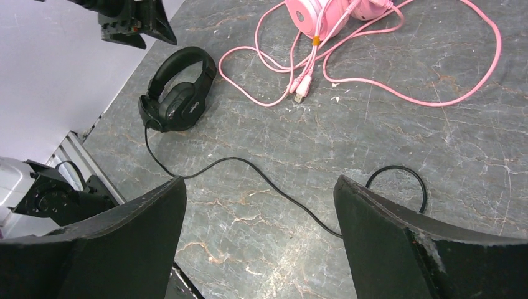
Question: The black headset is the destination. Which way should the pink headphones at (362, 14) be pushed: left or right?
Answer: left

Question: Toward the black headset in the image: is the pink headphones moved up or down?
Answer: down

Question: Does the gripper overshoot the black headset with its fingertips when it advances 40 cm in its pointing direction?
Answer: yes

